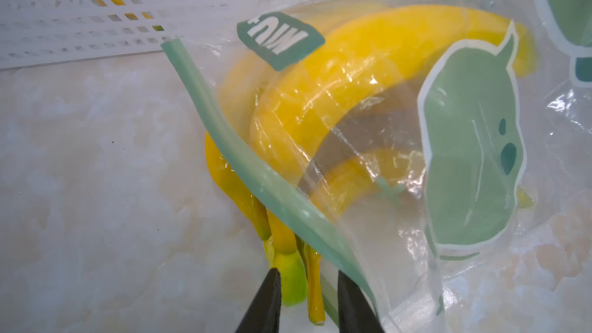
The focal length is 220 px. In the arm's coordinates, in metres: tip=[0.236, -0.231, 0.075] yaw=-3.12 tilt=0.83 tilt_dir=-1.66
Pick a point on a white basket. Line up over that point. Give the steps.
White basket: at (75, 13)
Where the gripper would land: (299, 266)
Offset right in the picture: about -0.159 m
Offset up in the picture: about 0.151 m
Picture right, in the arm's axes = (cos(yaw), sin(yaw)) = (cos(-3.12), sin(-3.12)) = (-1.000, -0.022)
Picture up, in the arm's axes = (-sin(yaw), cos(yaw)) = (0.022, -1.000)
Move = offset right * picture right + offset up * picture up = -0.159 * (-1.000, -0.022) + 0.151 * (0.022, -1.000) = (0.162, -0.148) m
Target = tip + move = (0.236, -0.231) + (0.162, -0.148) = (0.398, -0.379) m
Length of the move = sqrt(0.162^2 + (-0.148)^2) = 0.219 m
Lined up to begin with (within 0.02 m)? 0.219 >= 0.02, so no
